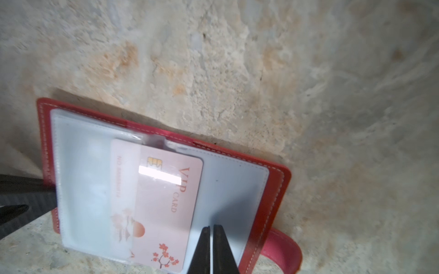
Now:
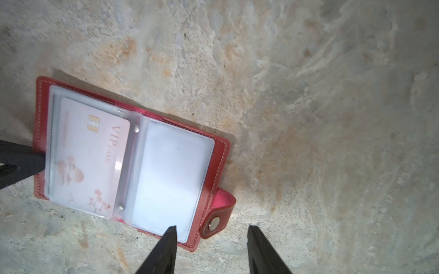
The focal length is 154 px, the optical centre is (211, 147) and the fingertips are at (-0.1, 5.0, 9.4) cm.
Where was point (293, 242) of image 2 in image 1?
out of view
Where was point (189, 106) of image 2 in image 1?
[210, 134]
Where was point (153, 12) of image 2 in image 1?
[159, 4]
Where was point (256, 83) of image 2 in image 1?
[309, 102]
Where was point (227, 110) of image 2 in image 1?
[263, 139]
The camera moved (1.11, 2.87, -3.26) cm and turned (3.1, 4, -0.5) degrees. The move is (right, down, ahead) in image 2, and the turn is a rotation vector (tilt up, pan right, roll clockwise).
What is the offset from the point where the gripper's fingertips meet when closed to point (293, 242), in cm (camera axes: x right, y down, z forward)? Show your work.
In image 1: out of view, so can't triangulate
Depth ≈ 14.1 cm
Right of the camera ≈ 7.5 cm
Down from the camera ≈ 8.1 cm
Offset = (right, down, depth) - fingertips = (7.5, 8.1, 14.1) - (-0.1, 5.0, 9.4) = (7.6, 3.1, 4.7) cm
Between the fingers? no
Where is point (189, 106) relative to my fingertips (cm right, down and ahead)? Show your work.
In image 1: (210, 134)
Lens distortion: small
Without the rotation = (210, 134) rotated by (-3.1, -4, 0.5) degrees = (199, 142)
Disparity in y = 142 - 106 = 36 px
Pixels from centre = 142 - 147 = -5 px
Depth = (focal length * move down - pixels from centre * move ahead) / disparity = (154 * 2.87 - (-5) * (-3.26)) / 36 = (441.98 - 16.3) / 36 = 425.68 / 36 = 11.8 cm
Right of the camera ≈ -1.7 cm
Down from the camera ≈ -2.9 cm
Offset = (right, down, depth) - fingertips = (-1.7, -2.9, 11.8) - (-0.1, 5.0, 9.4) = (-1.6, -7.9, 2.4) cm
Between the fingers? no
